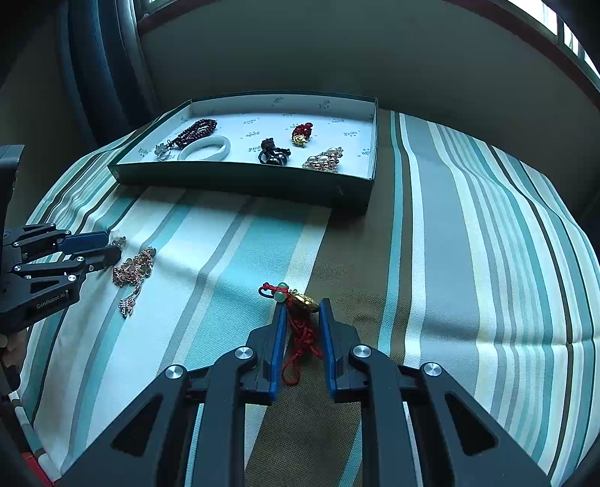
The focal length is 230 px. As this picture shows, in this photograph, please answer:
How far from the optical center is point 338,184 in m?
0.160

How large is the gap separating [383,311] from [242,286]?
0.089 m

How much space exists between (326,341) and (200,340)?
82 mm

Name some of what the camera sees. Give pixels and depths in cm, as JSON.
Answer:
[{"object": "red charm", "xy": [300, 304], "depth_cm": 12.1}]

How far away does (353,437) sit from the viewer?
85 mm

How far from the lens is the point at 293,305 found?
4.86 inches

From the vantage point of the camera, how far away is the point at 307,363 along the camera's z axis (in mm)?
113

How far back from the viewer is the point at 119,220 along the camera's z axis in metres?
0.194

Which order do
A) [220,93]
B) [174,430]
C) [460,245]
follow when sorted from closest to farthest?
[174,430], [460,245], [220,93]

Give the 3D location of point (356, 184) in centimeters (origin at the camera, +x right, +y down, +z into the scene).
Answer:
(4.0, -4.2, 15.6)

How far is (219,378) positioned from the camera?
0.204ft

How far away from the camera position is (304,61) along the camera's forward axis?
1.666 feet

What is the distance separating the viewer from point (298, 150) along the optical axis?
0.237 meters

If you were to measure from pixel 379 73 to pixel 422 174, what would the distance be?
1.590 ft

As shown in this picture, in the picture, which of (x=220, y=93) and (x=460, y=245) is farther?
(x=220, y=93)

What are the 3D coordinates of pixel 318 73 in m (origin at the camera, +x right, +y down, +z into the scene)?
(0.049, -0.491, 0.530)

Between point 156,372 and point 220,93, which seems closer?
point 156,372

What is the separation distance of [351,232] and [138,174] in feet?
0.790
